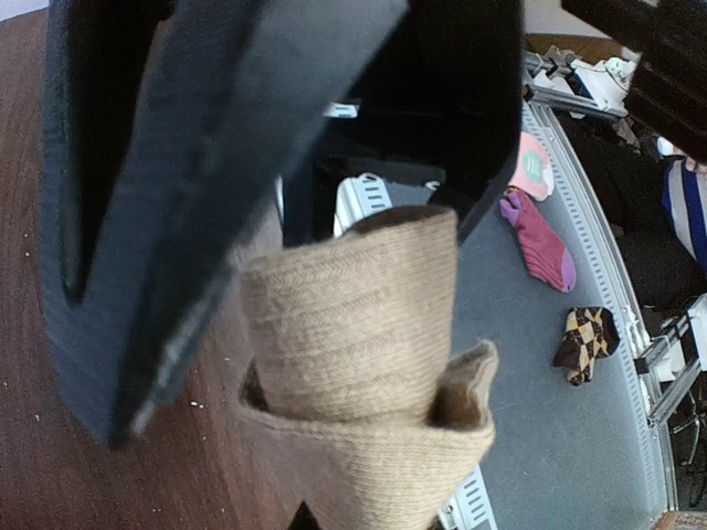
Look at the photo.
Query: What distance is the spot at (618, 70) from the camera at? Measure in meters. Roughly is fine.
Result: 0.65 m
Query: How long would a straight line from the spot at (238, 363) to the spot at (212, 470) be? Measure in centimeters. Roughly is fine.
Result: 10 cm
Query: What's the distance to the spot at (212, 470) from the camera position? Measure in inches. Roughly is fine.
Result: 11 in
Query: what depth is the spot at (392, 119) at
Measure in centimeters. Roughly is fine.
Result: 10 cm
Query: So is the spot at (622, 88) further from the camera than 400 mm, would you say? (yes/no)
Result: yes
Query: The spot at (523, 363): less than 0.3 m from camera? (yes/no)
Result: no
